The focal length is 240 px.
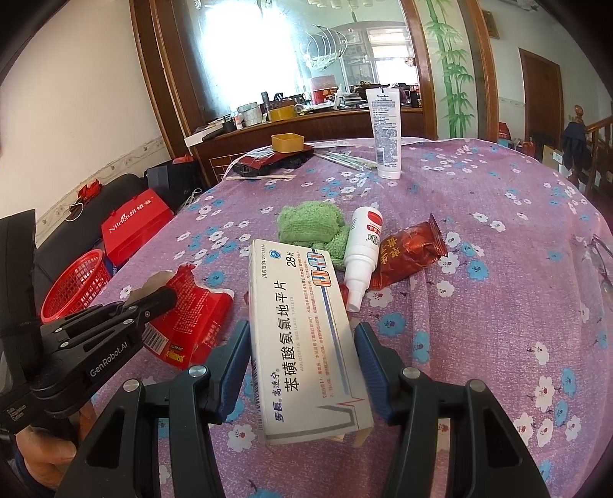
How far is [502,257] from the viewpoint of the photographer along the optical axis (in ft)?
0.59

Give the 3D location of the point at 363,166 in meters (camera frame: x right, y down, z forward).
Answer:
(0.121, -0.193, 0.424)

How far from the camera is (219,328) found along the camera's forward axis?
0.619 feet

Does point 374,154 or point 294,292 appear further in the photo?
point 374,154

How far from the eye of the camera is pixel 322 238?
0.643 feet

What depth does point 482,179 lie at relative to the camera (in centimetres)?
32.0

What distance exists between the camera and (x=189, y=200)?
1.15m

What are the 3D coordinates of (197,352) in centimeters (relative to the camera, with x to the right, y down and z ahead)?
(-8.3, 6.9, 16.4)

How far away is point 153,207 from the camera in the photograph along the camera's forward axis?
881mm

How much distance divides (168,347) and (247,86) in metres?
1.42

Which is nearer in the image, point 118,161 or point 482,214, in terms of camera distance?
point 482,214

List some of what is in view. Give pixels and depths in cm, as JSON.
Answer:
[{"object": "pill box", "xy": [302, 332], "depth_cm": 10.9}]

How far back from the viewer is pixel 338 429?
0.262 feet

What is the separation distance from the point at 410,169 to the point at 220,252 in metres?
0.36

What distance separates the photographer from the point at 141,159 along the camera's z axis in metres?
1.25

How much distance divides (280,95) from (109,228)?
98.9cm

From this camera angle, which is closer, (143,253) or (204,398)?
(204,398)

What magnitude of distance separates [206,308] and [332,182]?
0.30 metres
